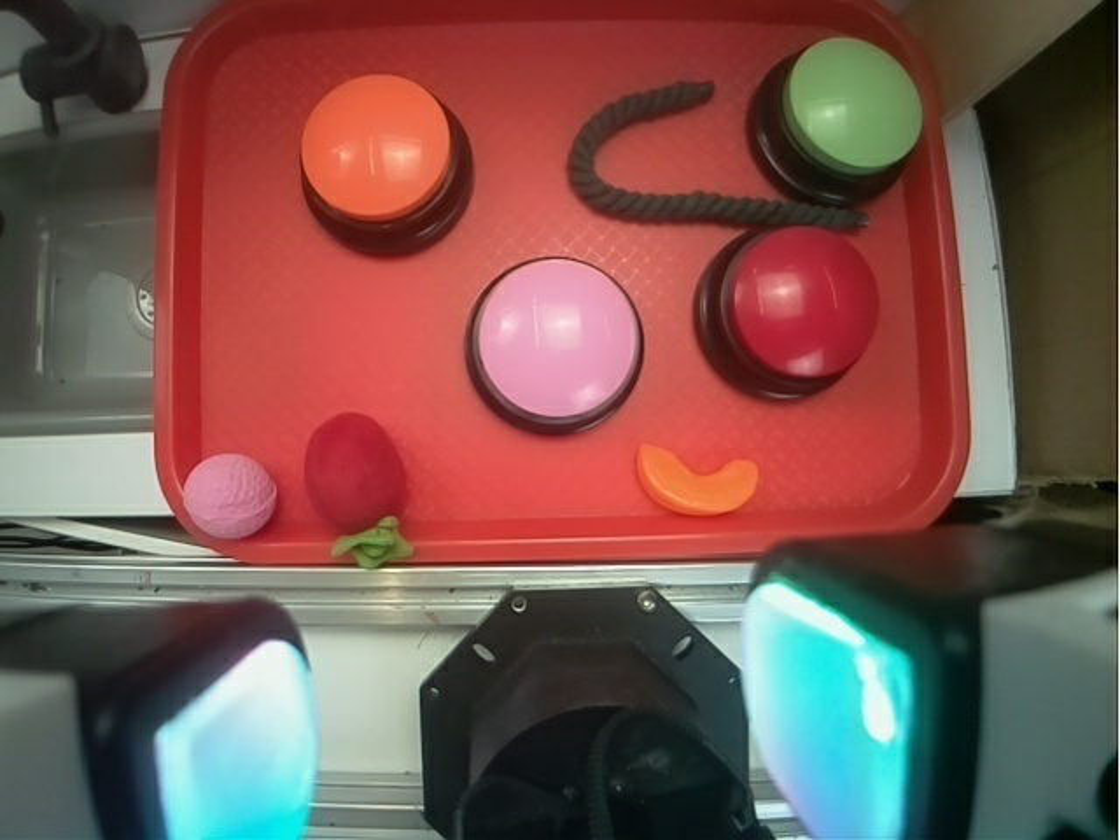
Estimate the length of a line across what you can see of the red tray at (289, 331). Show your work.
True size: about 41.1 cm
Edges: (158, 281), (958, 281)
Size in the image = 958 - 158 = 800 px
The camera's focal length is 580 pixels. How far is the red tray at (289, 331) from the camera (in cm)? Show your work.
Distance = focal length * true size / size in the image = 580 * 41.1 / 800 = 29.8 cm
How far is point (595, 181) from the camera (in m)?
0.29
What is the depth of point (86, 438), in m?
0.29
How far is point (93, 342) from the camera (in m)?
0.29
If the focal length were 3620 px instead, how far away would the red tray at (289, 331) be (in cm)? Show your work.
Distance = focal length * true size / size in the image = 3620 * 41.1 / 800 = 186.0 cm
